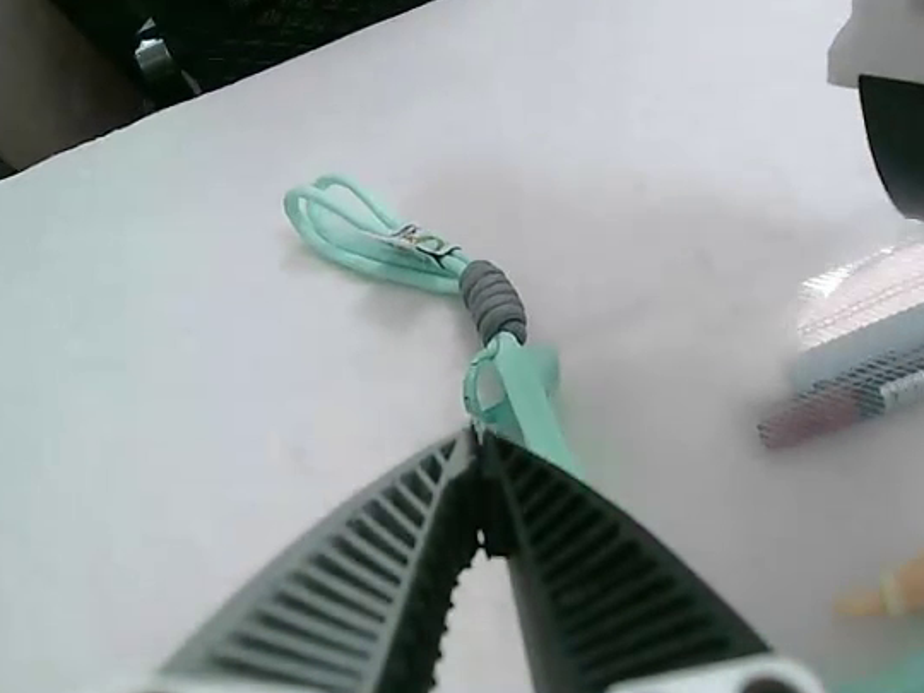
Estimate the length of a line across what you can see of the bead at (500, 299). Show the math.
Physical size: about 1.8 cm
Opposite edges: (470, 313), (517, 292)
Size in pixels = sqrt((517 - 470)^2 + (313 - 292)^2) = 51 px
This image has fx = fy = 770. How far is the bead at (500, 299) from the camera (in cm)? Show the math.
Distance = focal length * physical size / size in pixels = 770 * 1.8 / 51 = 27.2 cm
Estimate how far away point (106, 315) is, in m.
0.346
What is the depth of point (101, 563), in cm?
26.1
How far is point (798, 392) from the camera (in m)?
0.233
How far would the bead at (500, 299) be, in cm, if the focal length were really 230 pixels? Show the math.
Distance = focal length * physical size / size in pixels = 230 * 1.8 / 51 = 8.1 cm
